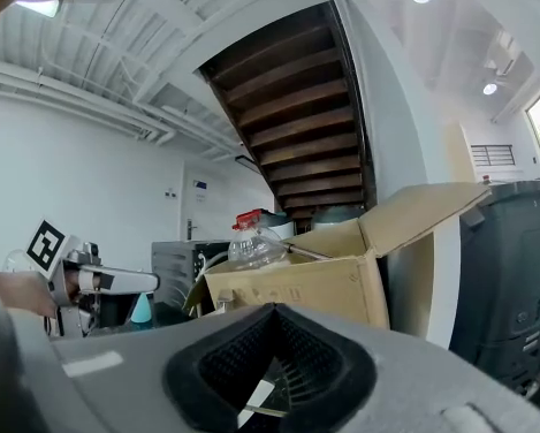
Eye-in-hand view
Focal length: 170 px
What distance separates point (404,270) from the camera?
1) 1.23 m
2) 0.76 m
2
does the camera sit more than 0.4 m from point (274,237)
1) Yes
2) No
1
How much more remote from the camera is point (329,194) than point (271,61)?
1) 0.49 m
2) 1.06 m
2
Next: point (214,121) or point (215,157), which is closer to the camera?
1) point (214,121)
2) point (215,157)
1
